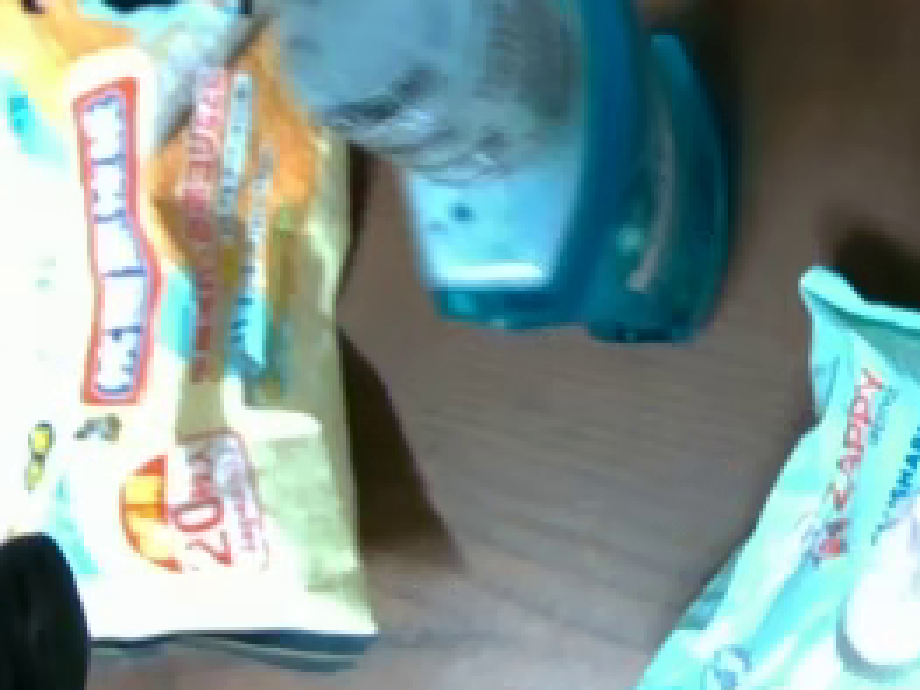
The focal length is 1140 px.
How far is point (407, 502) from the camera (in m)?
0.305
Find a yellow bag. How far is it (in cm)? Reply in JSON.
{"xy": [169, 201], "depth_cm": 27.6}
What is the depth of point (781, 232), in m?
0.294
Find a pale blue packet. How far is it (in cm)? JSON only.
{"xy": [820, 681], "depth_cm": 24.9}
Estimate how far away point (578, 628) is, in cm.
29.0
